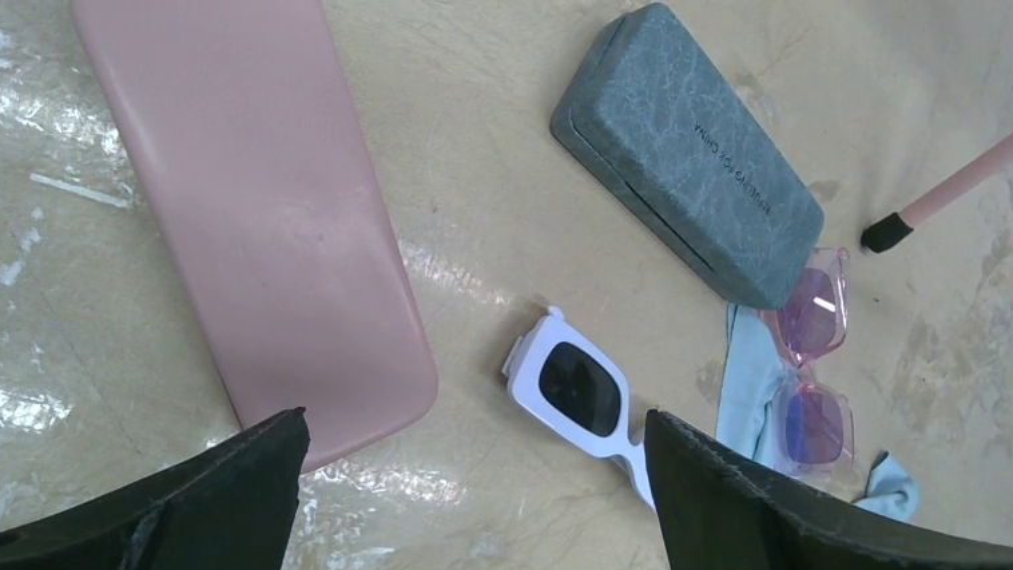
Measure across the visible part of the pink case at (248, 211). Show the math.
Physical size: about 6.8 cm
Edges: (169, 244), (370, 162)
Apparent size = sqrt((370 - 169)^2 + (244 - 162)^2) = 217 px
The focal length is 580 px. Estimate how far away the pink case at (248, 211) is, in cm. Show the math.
Distance = focal length * physical size / apparent size = 580 * 6.8 / 217 = 18.2 cm
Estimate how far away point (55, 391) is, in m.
0.183
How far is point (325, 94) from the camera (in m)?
0.186
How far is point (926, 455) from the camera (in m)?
0.474
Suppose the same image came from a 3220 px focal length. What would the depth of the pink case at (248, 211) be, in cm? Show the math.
Distance = focal length * physical size / apparent size = 3220 * 6.8 / 217 = 100.9 cm
